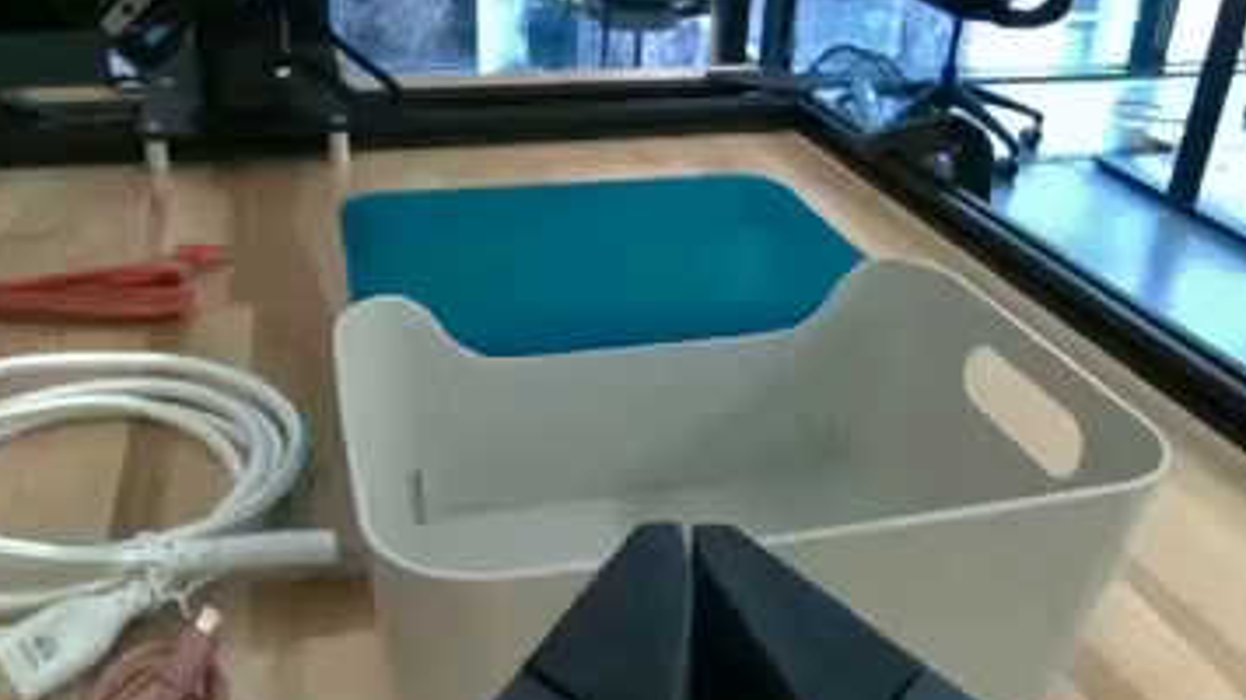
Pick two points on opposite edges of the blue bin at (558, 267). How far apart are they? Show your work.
Real span ≈ 19.5 cm
Edges: (350, 279), (860, 253)
Span in pixels = sqrt((860 - 350)^2 + (279 - 253)^2) = 511 px
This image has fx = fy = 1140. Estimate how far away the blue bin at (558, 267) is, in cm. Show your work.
Distance = focal length * real span / span in pixels = 1140 * 19.5 / 511 = 43.5 cm
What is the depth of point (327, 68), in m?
0.733
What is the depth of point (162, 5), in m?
0.529
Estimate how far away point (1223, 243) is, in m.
2.986
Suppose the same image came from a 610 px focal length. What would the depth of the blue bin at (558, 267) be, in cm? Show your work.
Distance = focal length * real span / span in pixels = 610 * 19.5 / 511 = 23.3 cm
